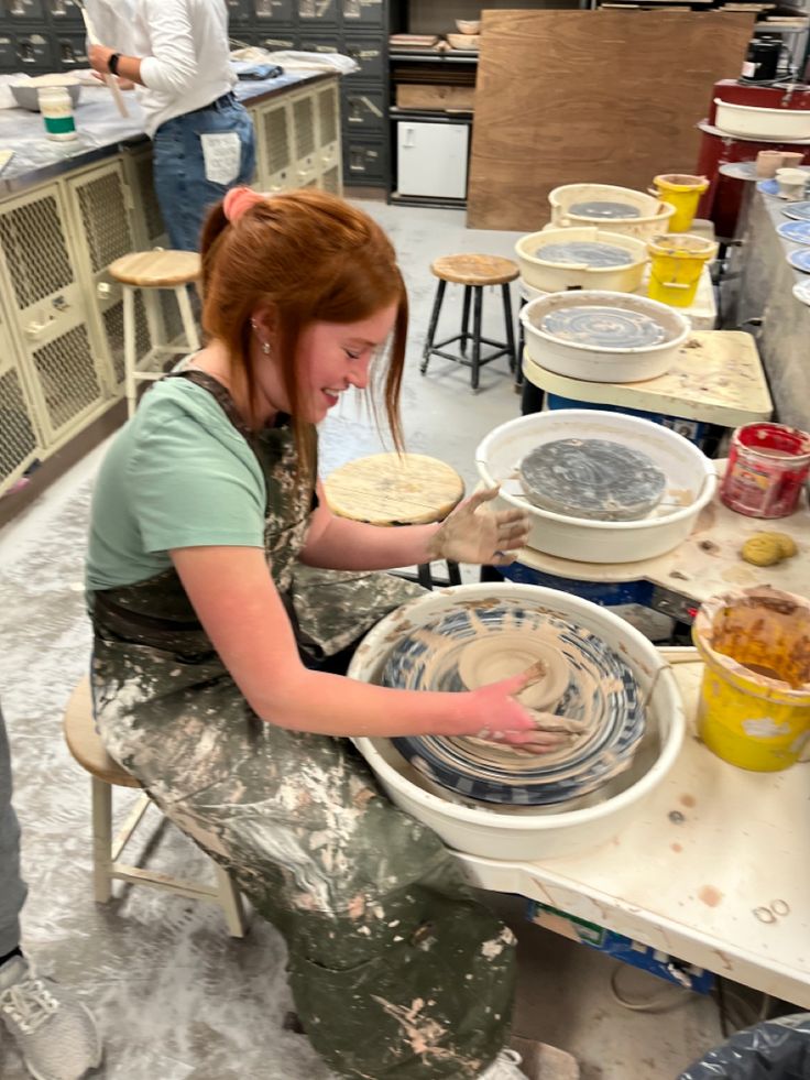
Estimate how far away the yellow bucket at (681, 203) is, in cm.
289.3
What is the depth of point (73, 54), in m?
6.24
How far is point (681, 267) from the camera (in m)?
2.29
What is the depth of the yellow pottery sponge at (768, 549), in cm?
140.2
